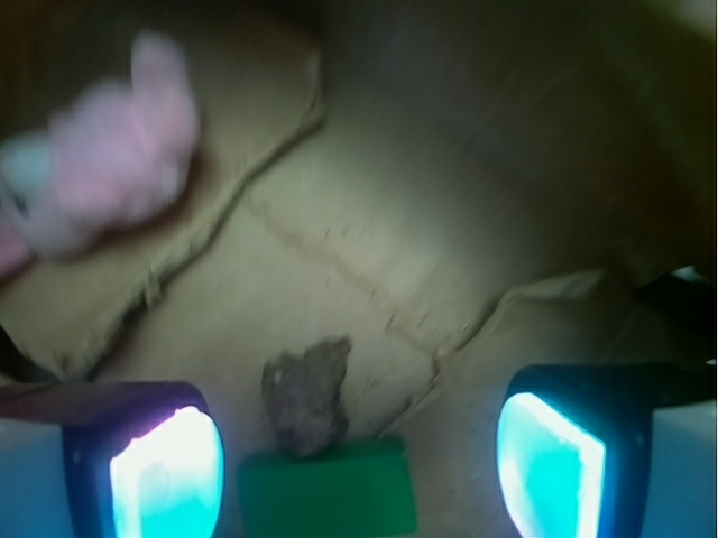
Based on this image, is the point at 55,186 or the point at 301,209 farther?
the point at 301,209

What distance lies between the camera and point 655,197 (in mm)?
152

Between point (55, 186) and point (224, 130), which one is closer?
point (55, 186)

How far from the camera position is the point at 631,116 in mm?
151

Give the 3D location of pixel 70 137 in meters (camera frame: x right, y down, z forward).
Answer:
(-0.087, -0.044, 0.111)

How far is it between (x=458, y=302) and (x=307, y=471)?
8.8 cm

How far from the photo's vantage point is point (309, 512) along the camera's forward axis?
0.131m

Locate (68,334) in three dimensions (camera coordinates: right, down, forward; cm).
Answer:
(-9.9, 2.2, 12.8)

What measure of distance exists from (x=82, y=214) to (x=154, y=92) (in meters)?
0.046

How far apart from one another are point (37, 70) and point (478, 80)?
183 millimetres

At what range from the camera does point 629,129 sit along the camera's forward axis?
0.498 ft

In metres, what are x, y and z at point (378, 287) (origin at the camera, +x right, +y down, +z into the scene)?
(0.015, 0.006, 0.153)

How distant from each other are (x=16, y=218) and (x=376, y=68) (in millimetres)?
144

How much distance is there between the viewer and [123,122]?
113mm

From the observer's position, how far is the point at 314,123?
0.485ft

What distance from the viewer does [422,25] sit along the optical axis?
0.477 ft

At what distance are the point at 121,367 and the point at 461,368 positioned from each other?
0.140m

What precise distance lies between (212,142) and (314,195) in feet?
0.147

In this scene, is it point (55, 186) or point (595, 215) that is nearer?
point (55, 186)

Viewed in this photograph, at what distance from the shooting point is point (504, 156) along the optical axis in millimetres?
151

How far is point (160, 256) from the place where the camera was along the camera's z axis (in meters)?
0.140
